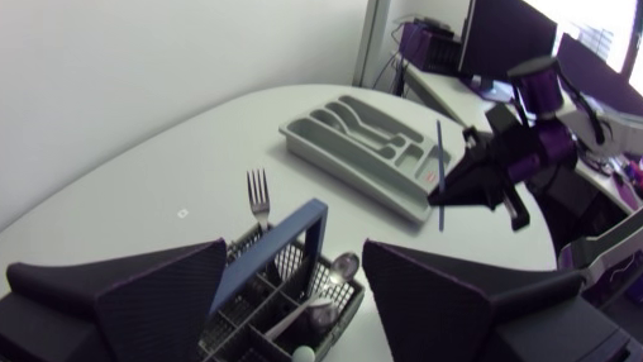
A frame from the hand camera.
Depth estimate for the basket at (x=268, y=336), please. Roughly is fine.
about 0.26 m
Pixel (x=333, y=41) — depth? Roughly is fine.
about 1.11 m
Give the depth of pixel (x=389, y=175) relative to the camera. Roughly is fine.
about 0.60 m
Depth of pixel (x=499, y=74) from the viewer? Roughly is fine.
about 1.12 m
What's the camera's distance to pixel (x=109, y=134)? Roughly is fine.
about 0.52 m
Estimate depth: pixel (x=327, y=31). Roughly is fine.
about 1.04 m
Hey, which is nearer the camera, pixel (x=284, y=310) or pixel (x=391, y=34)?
pixel (x=284, y=310)
